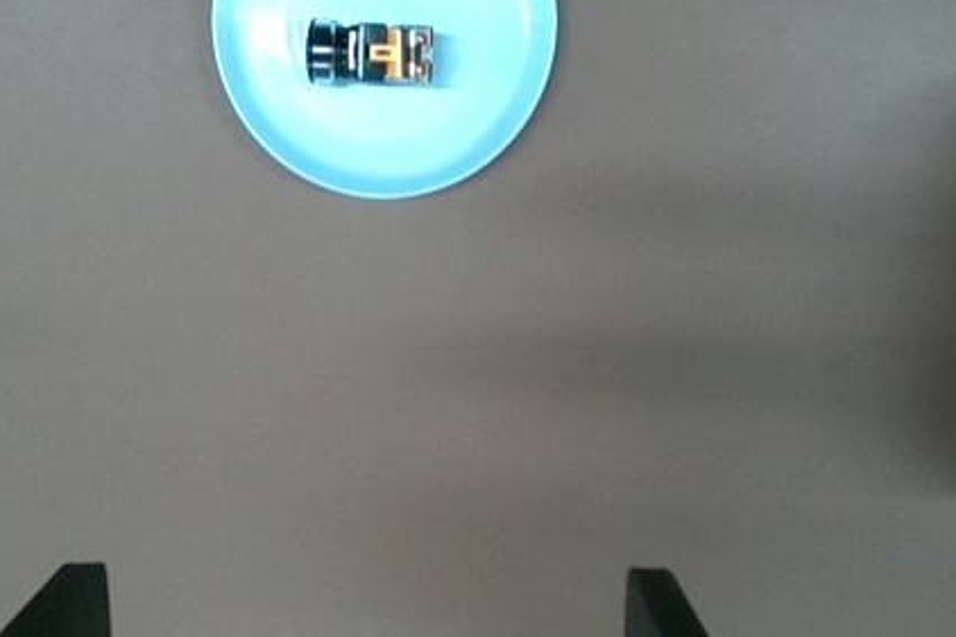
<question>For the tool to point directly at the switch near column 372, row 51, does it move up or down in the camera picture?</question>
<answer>Up</answer>
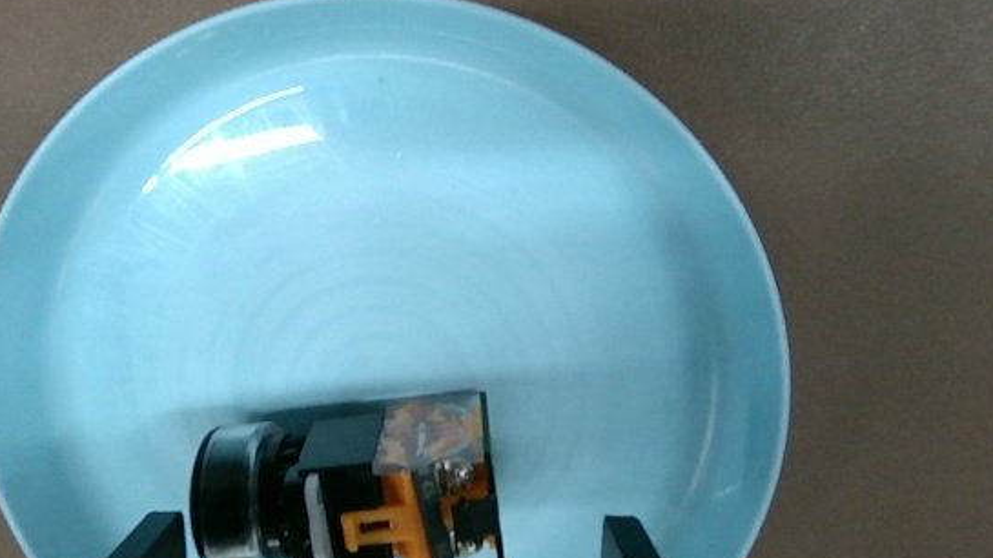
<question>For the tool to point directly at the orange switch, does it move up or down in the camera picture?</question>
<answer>Up</answer>
